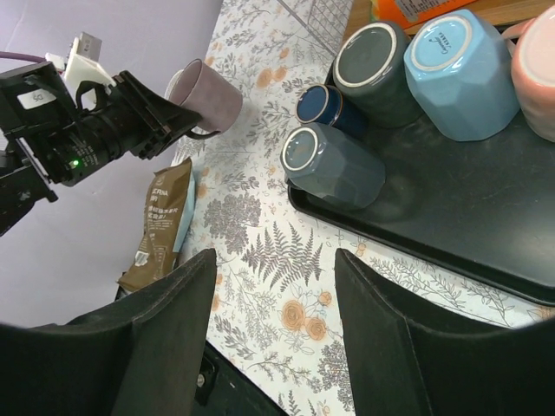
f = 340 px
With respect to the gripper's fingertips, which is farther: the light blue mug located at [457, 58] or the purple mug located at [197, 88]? The purple mug
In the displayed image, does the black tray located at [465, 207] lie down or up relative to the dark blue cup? Down
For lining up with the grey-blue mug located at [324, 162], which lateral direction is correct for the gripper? Right
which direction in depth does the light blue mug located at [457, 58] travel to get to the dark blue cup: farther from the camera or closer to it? Farther
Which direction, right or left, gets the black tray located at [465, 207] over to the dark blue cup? Left
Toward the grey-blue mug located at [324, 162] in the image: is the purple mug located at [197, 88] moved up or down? Down
